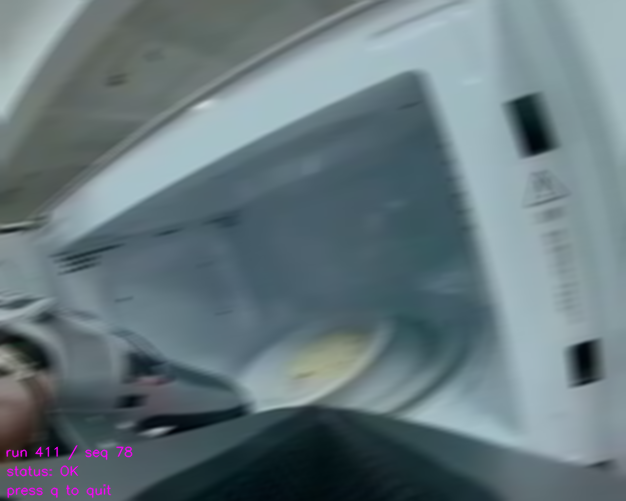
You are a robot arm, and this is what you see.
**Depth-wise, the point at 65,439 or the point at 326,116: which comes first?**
The point at 65,439

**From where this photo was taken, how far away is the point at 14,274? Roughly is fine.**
20 cm

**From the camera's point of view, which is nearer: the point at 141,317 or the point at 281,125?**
The point at 281,125

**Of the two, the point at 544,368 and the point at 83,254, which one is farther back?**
The point at 83,254

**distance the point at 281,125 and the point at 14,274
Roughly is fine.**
22 cm

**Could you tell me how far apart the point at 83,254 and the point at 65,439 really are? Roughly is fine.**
19 cm

